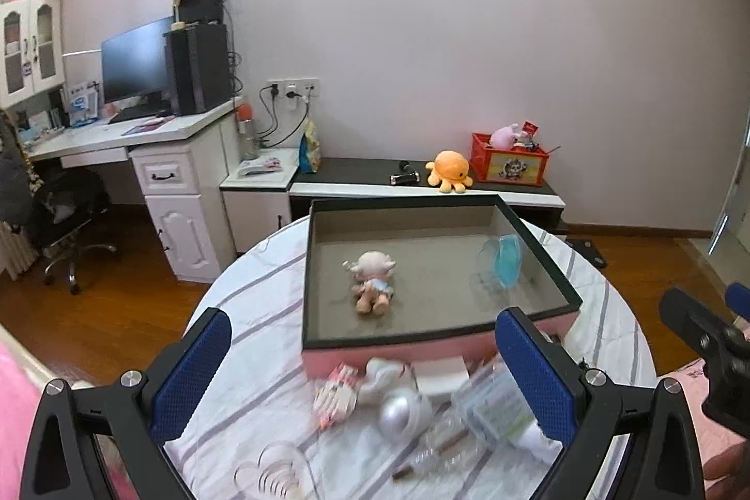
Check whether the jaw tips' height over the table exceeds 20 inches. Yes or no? No
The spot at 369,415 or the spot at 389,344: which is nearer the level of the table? The spot at 369,415 is lower.
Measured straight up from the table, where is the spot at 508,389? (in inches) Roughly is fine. Its height is 2 inches.
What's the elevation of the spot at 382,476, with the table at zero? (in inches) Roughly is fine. Its height is 0 inches.
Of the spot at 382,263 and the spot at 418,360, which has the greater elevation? The spot at 382,263 is higher.
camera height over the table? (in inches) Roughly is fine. It's 11 inches up.
